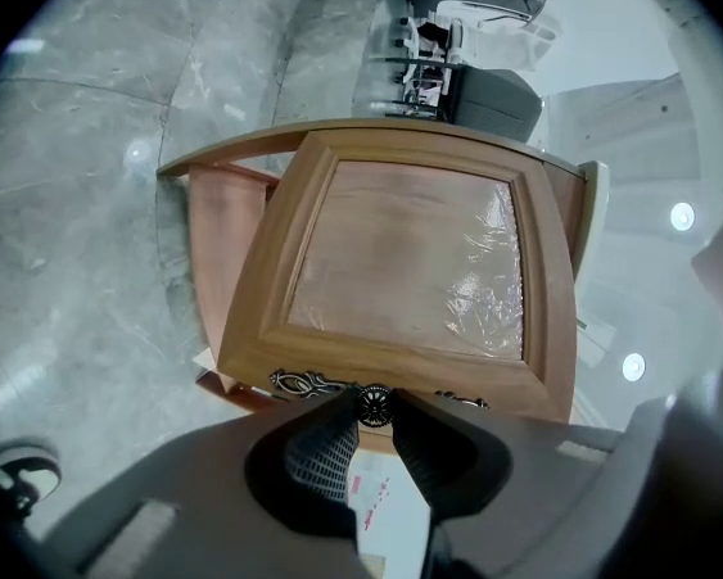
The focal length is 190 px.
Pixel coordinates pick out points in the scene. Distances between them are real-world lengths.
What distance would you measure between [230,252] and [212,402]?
53.5cm

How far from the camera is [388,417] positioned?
9.0 cm

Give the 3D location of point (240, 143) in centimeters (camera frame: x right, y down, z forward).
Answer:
(-18.4, -22.3, 23.0)

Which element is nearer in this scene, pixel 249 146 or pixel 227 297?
pixel 249 146

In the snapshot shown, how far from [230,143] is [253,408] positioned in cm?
56.9

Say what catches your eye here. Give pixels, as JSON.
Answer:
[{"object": "cabinet door", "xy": [410, 265]}]

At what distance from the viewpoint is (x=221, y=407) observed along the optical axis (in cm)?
56.7

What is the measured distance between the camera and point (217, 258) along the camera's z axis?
393mm

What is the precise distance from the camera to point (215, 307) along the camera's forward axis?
0.40m

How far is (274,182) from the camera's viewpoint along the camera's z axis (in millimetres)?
491

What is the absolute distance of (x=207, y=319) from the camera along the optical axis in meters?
0.38

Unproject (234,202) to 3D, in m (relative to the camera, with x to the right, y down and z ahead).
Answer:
(-0.307, -0.213, 0.404)

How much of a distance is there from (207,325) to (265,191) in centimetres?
38.8

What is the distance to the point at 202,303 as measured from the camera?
1.200 ft

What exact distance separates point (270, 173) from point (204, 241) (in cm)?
22.8

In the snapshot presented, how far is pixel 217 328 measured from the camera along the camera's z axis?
1.344ft
